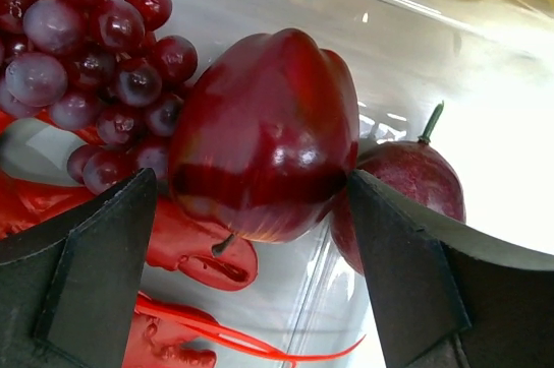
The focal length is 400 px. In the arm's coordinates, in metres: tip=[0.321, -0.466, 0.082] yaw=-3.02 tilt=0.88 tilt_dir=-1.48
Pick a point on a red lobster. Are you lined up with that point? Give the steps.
Red lobster: pixel (178, 260)
Where the gripper would land if it went straight down: (255, 182)
Offset right in the image: about -0.034 m
Offset up in the image: about -0.043 m
Image right, in the arm's axes = (cos(yaw), sin(yaw)) = (cos(-3.02), sin(-3.02)) = (-0.993, -0.121)
Image up, in the arm's axes = (-sin(yaw), cos(yaw)) = (0.121, -0.993)
Move = offset right * image right + offset up * image up = -0.034 * (-0.993, -0.121) + (-0.043) * (0.121, -0.993) = (0.029, 0.047) m
Goal = tip + move = (0.321, -0.466) + (0.029, 0.047) = (0.350, -0.419) m
Distance to move = sqrt(0.029^2 + 0.047^2) = 0.055 m
Lined up (within 0.02 m)? 0.055 >= 0.02, so no
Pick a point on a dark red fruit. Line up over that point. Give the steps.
Dark red fruit: pixel (264, 138)
Where the gripper would land if it went straight down: (255, 182)
Offset right in the image: about 0.002 m
Offset up in the image: about 0.016 m
Image right, in the arm's axes = (cos(yaw), sin(yaw)) = (cos(-3.02), sin(-3.02)) = (-0.993, -0.121)
Image up, in the arm's axes = (-sin(yaw), cos(yaw)) = (0.121, -0.993)
Move = offset right * image right + offset up * image up = 0.002 * (-0.993, -0.121) + 0.016 * (0.121, -0.993) = (0.000, -0.016) m
Goal = tip + move = (0.321, -0.466) + (0.000, -0.016) = (0.321, -0.482) m
Distance to move = sqrt(0.000^2 + (-0.016)^2) = 0.016 m
Lined up to begin with (within 0.02 m)? 0.016 < 0.02, so yes
